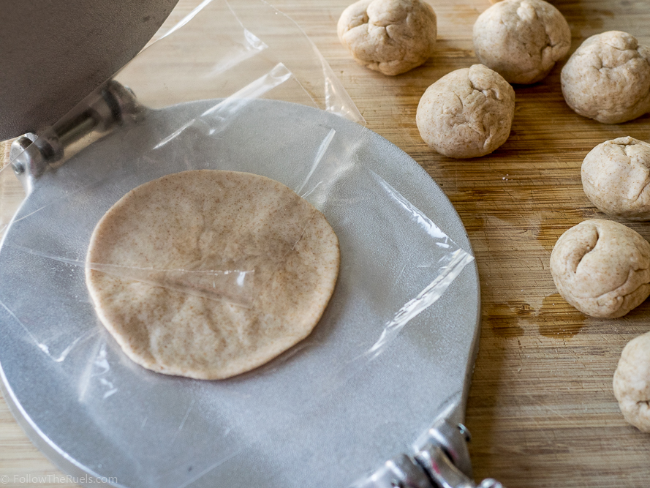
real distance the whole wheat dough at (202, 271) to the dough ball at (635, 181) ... 17.4cm
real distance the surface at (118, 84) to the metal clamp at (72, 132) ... 2.8cm
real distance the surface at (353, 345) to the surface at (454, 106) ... 11.6cm
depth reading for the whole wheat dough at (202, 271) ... 32.8cm
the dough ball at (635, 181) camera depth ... 34.9cm
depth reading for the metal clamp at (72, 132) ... 35.7cm
